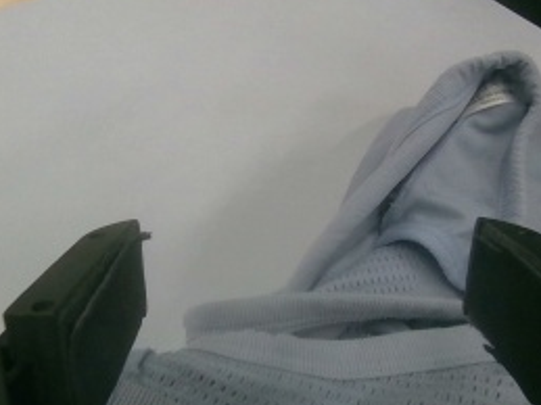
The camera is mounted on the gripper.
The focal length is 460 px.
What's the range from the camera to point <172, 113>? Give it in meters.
0.272 m

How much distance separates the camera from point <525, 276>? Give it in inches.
3.1 in

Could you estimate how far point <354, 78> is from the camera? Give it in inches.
13.3 in

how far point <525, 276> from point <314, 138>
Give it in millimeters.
218 mm

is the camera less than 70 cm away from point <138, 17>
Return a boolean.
True

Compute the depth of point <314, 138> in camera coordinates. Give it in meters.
0.289 m

